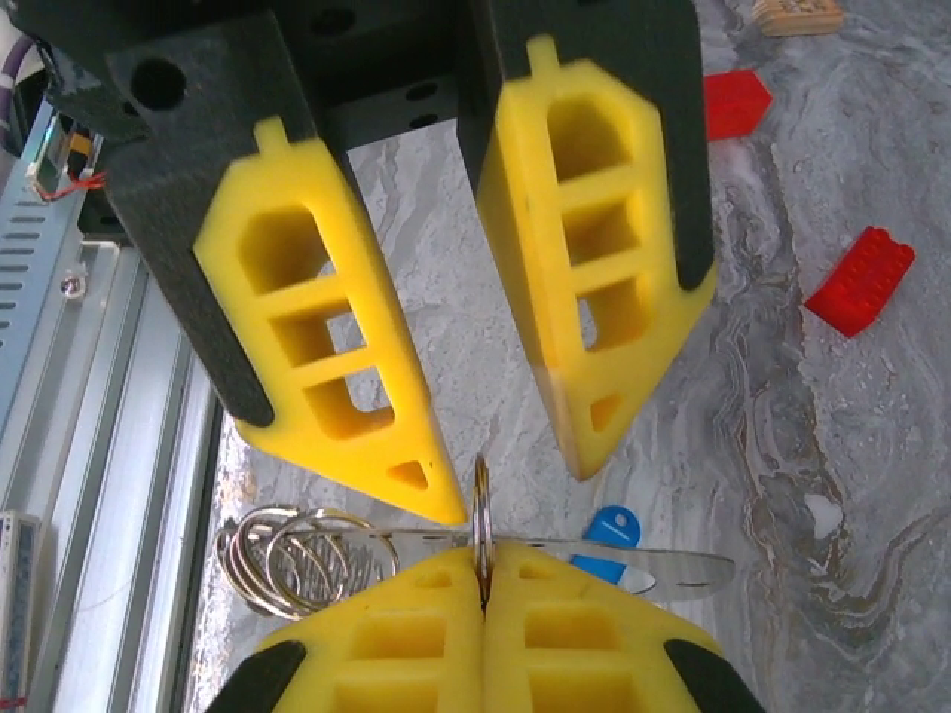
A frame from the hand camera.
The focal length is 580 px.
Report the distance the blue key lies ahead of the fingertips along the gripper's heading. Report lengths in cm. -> 13.7 centimetres
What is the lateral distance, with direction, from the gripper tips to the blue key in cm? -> 6.3 centimetres right
